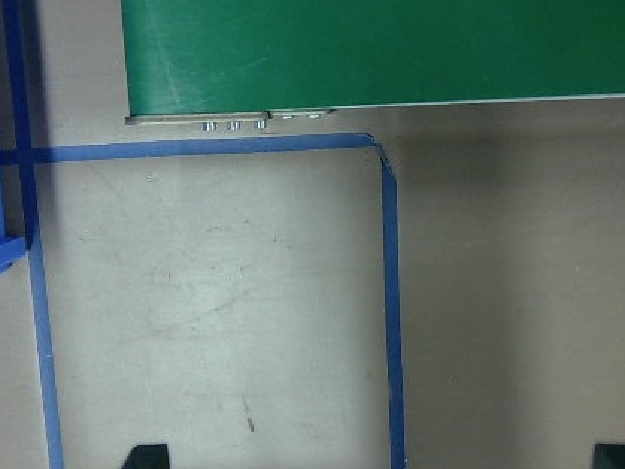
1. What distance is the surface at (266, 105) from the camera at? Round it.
0.38 m.
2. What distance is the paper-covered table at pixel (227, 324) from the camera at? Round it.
0.48 m.
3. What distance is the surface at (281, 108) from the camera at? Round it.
0.38 m.
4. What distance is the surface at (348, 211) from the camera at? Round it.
0.46 m.
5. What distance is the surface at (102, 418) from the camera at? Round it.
0.49 m.
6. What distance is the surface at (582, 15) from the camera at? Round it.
0.37 m.
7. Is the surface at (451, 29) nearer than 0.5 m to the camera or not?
Yes.
